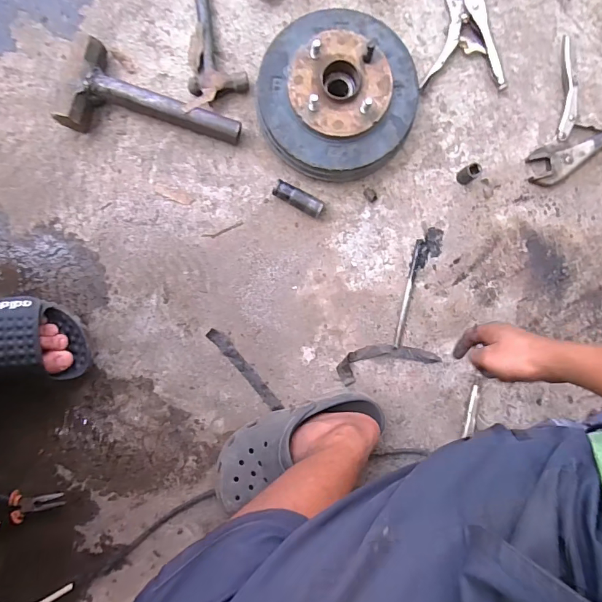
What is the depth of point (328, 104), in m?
0.534
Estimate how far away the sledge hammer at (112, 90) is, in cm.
57.8
